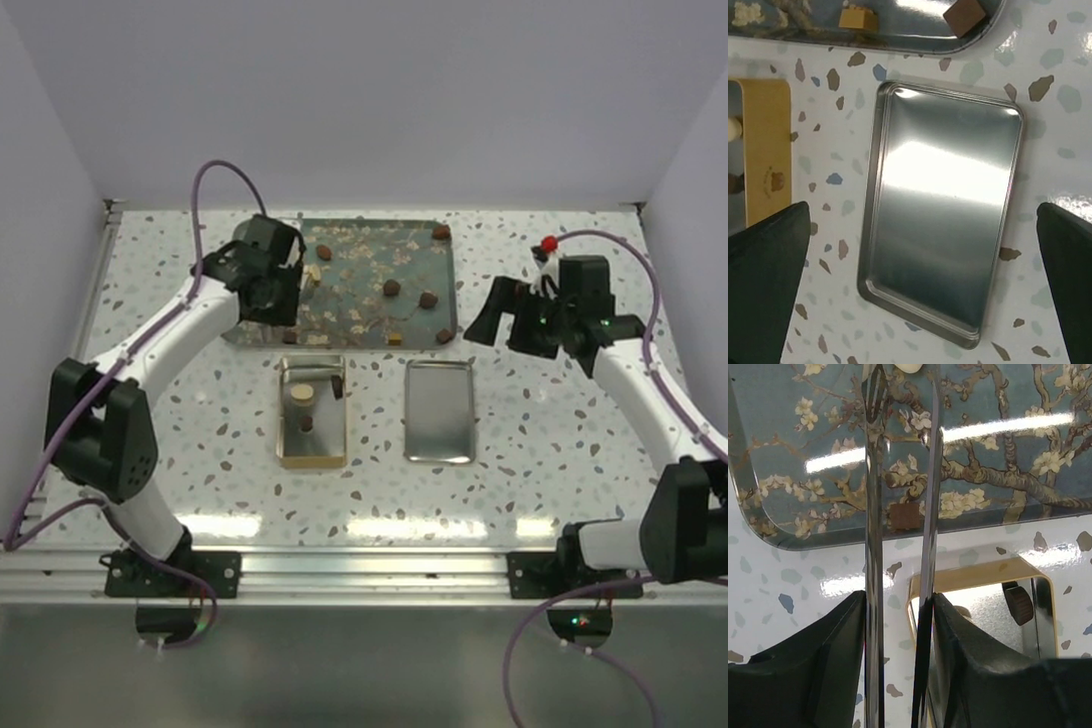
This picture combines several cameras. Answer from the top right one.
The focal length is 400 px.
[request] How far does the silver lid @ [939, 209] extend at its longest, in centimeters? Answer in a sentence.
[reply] My estimate is 19.6 cm.
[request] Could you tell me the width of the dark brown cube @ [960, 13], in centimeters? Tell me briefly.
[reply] 2.4 cm wide.
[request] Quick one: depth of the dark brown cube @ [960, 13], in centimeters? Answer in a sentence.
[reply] The dark brown cube @ [960, 13] sits about 25.5 cm away.
